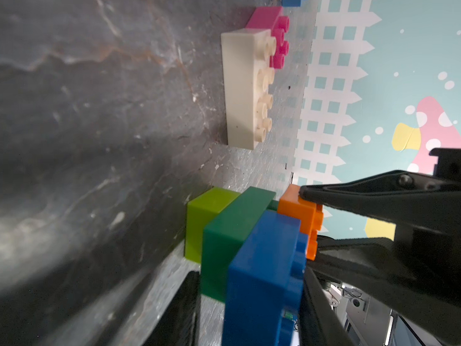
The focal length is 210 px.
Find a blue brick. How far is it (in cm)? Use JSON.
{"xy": [266, 269], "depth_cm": 8.1}
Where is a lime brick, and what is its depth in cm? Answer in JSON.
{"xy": [206, 207], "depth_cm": 11.0}
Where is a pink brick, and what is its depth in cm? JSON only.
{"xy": [266, 18], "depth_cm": 14.1}
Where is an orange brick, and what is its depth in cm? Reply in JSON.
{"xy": [297, 208], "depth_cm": 12.7}
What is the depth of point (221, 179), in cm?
15.0
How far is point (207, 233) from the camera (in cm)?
9.4
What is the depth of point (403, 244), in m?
0.154
